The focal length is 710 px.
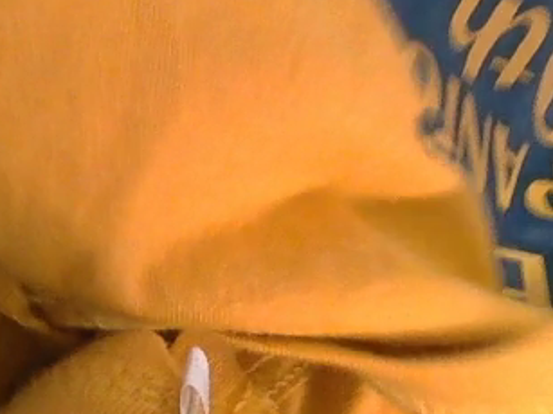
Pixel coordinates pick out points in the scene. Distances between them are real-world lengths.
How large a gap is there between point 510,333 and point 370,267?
2.2cm

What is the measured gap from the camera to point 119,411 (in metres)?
0.078

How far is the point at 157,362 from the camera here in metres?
0.085

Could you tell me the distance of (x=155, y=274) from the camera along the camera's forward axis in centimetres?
9.0

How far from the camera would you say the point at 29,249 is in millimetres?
87

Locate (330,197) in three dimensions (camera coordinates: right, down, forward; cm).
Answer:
(0.8, -0.1, 10.7)

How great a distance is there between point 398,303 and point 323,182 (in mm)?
20

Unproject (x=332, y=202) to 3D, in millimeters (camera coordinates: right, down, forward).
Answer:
(8, -1, 107)

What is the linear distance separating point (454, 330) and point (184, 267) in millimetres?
38

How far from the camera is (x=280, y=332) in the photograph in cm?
9.5

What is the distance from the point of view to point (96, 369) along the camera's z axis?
83 millimetres

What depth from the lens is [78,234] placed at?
86 millimetres

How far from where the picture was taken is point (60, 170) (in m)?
0.085

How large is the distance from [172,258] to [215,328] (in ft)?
0.037
